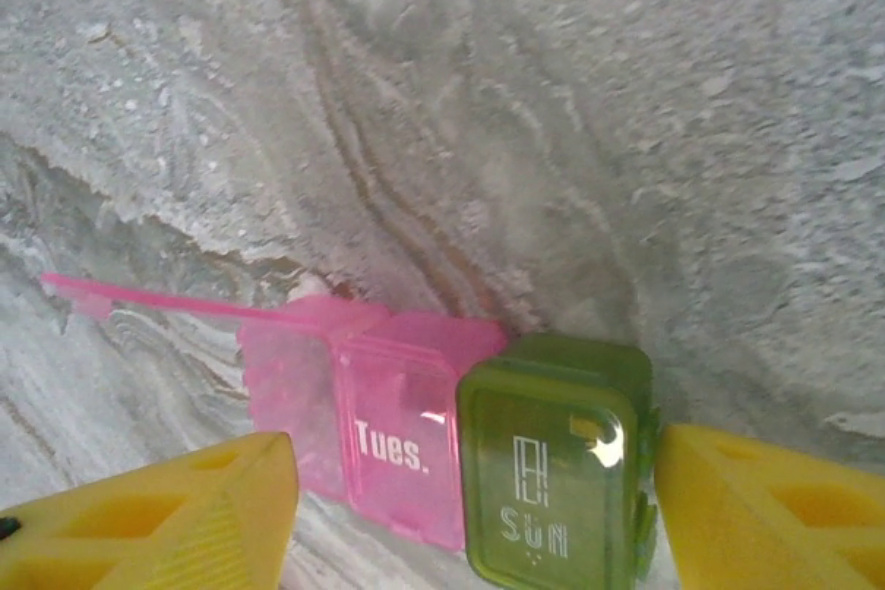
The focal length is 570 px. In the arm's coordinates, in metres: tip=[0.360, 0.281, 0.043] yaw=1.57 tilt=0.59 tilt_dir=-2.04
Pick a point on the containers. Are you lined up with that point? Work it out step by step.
Containers: pixel (468, 450)
Going straight down, the gripper lands at: (476, 455)
Offset right in the picture ≈ -0.002 m
Offset up in the picture ≈ 0.001 m
Picture right, in the arm's axes = (cos(yaw), sin(yaw)) = (cos(1.57), sin(1.57)) = (0.001, 1.000)
Picture up, in the arm's axes = (-sin(yaw), cos(yaw)) = (-1.000, 0.001)
Move = offset right * picture right + offset up * picture up = -0.002 * (0.001, 1.000) + 0.001 * (-1.000, 0.001) = (-0.001, -0.002) m
New position = tip + move = (0.360, 0.281) + (-0.001, -0.002) = (0.359, 0.279) m
Length of the move = sqrt((-0.001)^2 + (-0.002)^2) = 0.002 m
Lined up (within 0.02 m)? 0.002 < 0.02, so yes
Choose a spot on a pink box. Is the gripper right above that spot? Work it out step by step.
Pink box: pixel (388, 437)
Going straight down, the gripper lands at: (476, 455)
Offset right in the picture ≈ -0.019 m
Offset up in the picture ≈ -0.002 m
Picture right, in the arm's axes = (cos(yaw), sin(yaw)) = (cos(1.57), sin(1.57)) = (0.001, 1.000)
Picture up, in the arm's axes = (-sin(yaw), cos(yaw)) = (-1.000, 0.001)
Move = offset right * picture right + offset up * picture up = -0.019 * (0.001, 1.000) + (-0.002) * (-1.000, 0.001) = (0.002, -0.019) m
New position = tip + move = (0.360, 0.281) + (0.002, -0.019) = (0.362, 0.262) m
Length of the move = sqrt(0.002^2 + (-0.019)^2) = 0.019 m
Lined up (within 0.02 m)? 0.019 < 0.02, so yes
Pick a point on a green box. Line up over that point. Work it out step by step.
Green box: pixel (556, 464)
Going straight down, the gripper lands at: (476, 455)
Offset right in the picture ≈ 0.013 m
Offset up in the picture ≈ 0.002 m
Picture right, in the arm's axes = (cos(yaw), sin(yaw)) = (cos(1.57), sin(1.57)) = (0.001, 1.000)
Picture up, in the arm's axes = (-sin(yaw), cos(yaw)) = (-1.000, 0.001)
Move = offset right * picture right + offset up * picture up = 0.013 * (0.001, 1.000) + 0.002 * (-1.000, 0.001) = (-0.002, 0.013) m
New position = tip + move = (0.360, 0.281) + (-0.002, 0.013) = (0.358, 0.294) m
Length of the move = sqrt((-0.002)^2 + 0.013^2) = 0.013 m
Lined up before the move (within 0.02 m)? 0.013 < 0.02, so yes
